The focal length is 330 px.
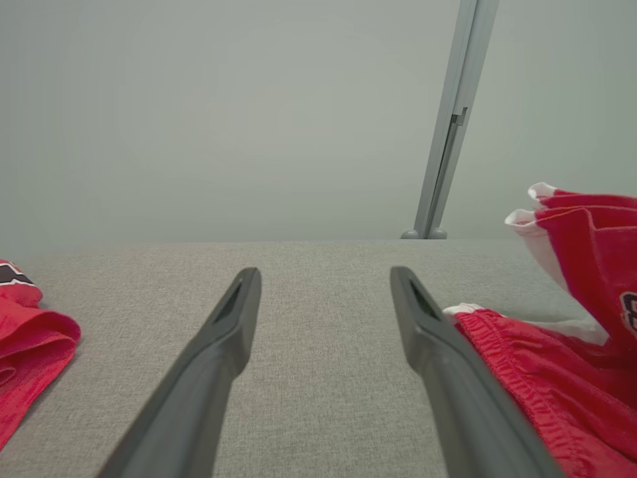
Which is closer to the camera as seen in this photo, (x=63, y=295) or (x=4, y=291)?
(x=4, y=291)

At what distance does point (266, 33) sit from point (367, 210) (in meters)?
0.376

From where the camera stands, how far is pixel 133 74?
0.562m

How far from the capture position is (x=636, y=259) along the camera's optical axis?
158 millimetres

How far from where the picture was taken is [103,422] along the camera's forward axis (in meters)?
0.192

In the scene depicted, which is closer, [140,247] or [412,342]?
[412,342]

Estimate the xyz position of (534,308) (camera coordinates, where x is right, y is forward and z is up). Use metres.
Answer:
(0.204, 0.292, -0.066)

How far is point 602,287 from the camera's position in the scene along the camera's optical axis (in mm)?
180

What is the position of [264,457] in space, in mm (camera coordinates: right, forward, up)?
(-30, 174, -121)

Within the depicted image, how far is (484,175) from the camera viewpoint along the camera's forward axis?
0.702 metres

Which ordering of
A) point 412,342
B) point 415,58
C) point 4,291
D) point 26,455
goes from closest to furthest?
point 412,342 → point 26,455 → point 4,291 → point 415,58

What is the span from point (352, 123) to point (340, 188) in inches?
5.12

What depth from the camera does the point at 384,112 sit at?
24.45 inches

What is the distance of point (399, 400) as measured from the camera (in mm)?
204

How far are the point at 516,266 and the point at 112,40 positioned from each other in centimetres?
68.5

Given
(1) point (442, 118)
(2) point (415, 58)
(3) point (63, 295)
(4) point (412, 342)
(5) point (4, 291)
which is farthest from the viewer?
(1) point (442, 118)

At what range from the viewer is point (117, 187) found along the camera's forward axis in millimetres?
649

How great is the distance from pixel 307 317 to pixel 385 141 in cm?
47.4

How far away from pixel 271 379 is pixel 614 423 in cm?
20.8

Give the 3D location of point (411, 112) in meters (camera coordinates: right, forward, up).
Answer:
(0.178, 0.624, 0.241)

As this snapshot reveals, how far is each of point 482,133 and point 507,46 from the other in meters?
0.158

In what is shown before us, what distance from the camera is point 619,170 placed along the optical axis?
0.708 m

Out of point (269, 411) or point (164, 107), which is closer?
point (269, 411)
